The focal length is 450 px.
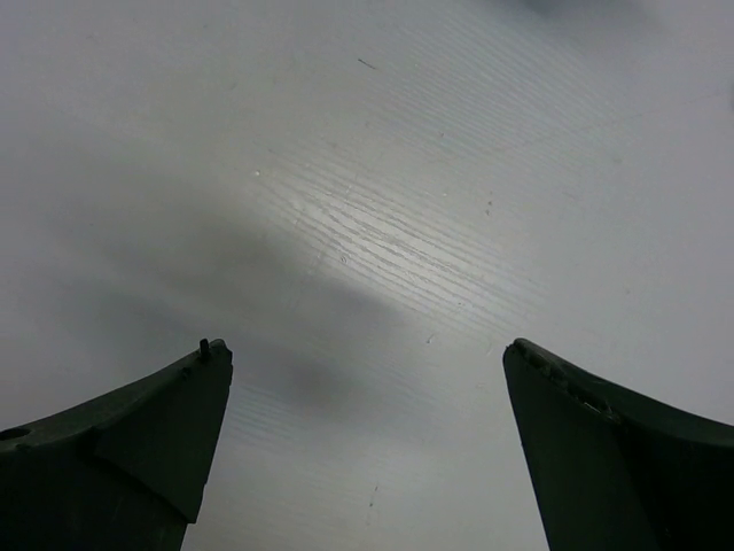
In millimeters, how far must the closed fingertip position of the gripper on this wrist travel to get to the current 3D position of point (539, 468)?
61

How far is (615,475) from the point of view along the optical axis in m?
0.082

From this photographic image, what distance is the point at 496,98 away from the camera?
23.9 cm

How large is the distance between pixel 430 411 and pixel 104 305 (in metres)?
0.173

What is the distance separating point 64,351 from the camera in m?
0.210

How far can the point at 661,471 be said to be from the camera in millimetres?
69

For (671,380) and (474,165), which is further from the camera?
(671,380)

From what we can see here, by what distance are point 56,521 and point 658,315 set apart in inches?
11.72

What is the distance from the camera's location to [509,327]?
0.251 metres

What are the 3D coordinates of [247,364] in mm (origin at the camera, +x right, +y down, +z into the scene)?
(-63, 43, 226)

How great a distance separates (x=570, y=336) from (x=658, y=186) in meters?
0.102

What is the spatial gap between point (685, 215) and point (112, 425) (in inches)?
12.00

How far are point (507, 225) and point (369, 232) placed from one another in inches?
3.01

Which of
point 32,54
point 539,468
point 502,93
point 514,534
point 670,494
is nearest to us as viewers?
point 670,494

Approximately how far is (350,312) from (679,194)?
0.678 ft

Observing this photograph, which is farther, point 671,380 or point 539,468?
point 671,380

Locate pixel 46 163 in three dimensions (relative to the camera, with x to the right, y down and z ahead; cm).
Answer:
(-14.8, -5.2, 20.3)

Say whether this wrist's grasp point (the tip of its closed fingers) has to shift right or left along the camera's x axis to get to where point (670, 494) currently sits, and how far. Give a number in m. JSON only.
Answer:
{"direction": "right", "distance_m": 0.047}

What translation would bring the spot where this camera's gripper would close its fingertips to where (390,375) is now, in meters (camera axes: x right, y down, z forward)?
(0.011, 0.029, 0.092)

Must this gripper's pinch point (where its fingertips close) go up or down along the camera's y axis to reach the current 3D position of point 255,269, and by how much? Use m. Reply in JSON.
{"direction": "up", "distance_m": 0.028}

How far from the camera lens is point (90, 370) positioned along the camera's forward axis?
0.699ft

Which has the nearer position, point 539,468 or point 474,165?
point 539,468

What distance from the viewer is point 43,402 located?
21.0 centimetres

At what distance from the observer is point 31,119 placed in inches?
7.88

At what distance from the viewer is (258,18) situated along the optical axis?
214mm

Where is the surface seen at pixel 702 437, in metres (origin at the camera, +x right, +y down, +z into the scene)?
(0.050, 0.024, 0.068)

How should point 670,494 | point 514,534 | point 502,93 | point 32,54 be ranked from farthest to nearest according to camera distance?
point 514,534, point 502,93, point 32,54, point 670,494
